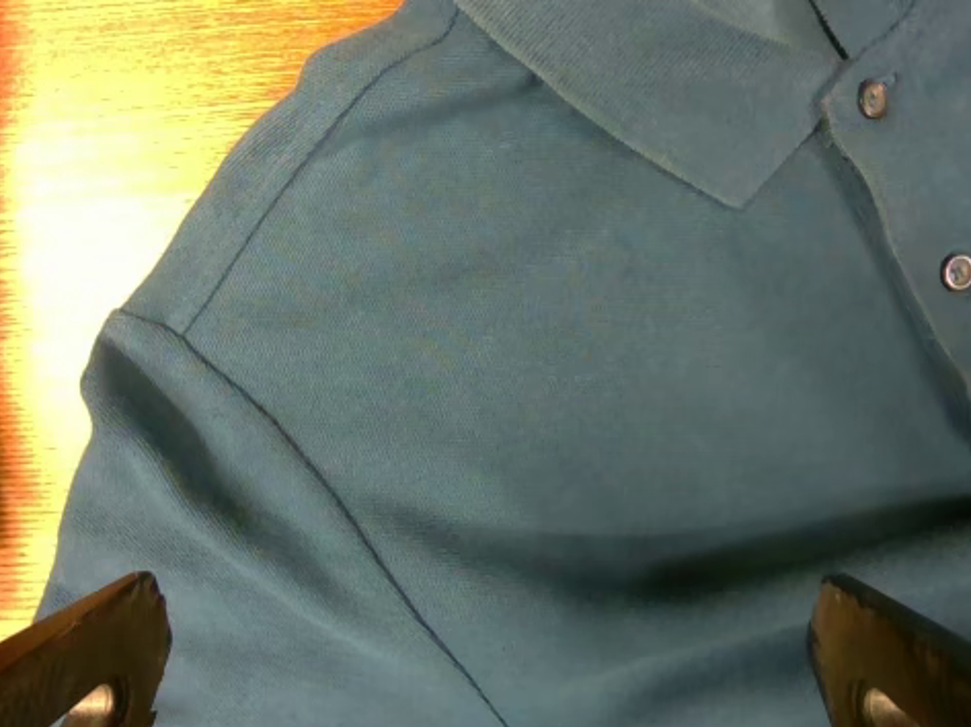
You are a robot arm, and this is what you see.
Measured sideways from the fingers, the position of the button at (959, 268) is five inches right.
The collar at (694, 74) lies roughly six inches from the fingertips.
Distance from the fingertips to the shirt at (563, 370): four inches.
